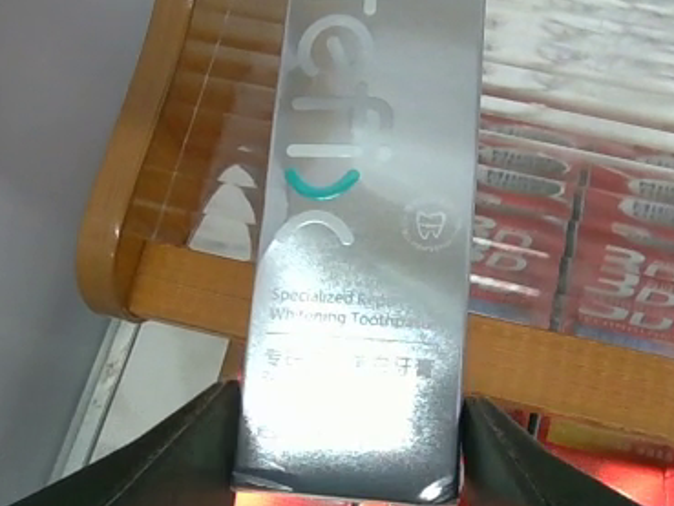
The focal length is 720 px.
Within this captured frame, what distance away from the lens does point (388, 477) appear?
0.429 ft

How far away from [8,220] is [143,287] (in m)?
0.14

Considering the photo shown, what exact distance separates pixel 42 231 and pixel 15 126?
0.05 meters

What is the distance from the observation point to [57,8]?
30.1 cm

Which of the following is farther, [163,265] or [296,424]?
[163,265]

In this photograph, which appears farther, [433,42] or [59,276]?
[59,276]

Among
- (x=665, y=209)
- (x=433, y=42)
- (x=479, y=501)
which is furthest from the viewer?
(x=665, y=209)

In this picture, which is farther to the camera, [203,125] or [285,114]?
[203,125]

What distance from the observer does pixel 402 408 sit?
0.437ft

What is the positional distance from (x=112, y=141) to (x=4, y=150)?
0.13 m

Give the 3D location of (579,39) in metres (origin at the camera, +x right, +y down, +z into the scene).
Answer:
(0.124, -0.108, 0.369)

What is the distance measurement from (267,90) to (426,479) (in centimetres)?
12.9

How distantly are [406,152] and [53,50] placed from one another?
0.21m

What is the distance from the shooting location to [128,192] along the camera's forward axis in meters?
0.18

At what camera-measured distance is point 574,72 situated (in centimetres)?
36.3

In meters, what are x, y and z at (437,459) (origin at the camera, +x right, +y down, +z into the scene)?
(0.019, 0.039, 0.130)

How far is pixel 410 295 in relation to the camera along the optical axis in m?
0.14

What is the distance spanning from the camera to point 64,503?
0.09 meters

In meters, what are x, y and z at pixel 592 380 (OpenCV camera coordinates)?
(0.061, 0.030, 0.166)

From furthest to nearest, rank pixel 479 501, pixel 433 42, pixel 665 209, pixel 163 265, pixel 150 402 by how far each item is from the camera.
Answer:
pixel 150 402, pixel 665 209, pixel 163 265, pixel 433 42, pixel 479 501

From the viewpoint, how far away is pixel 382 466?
0.431ft

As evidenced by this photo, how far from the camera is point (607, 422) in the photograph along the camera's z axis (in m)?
0.16

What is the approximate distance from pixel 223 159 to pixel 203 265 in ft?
0.13
